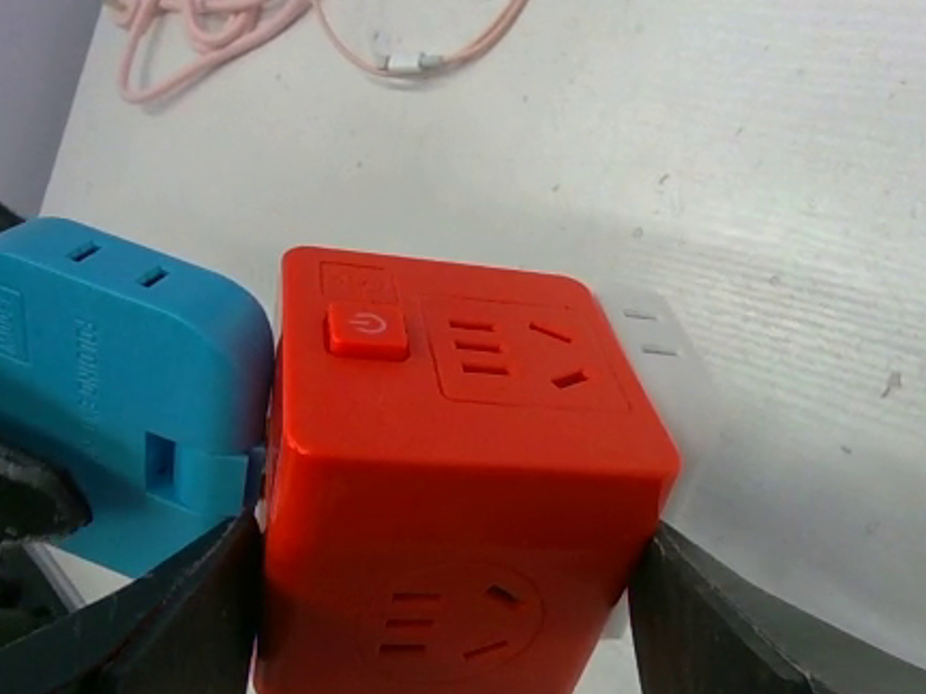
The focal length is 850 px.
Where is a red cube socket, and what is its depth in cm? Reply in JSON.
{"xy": [472, 461], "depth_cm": 11.5}
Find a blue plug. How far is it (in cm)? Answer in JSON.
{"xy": [116, 358], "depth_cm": 13.7}
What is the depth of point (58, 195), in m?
0.630
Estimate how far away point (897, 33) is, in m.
0.231
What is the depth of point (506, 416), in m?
0.125
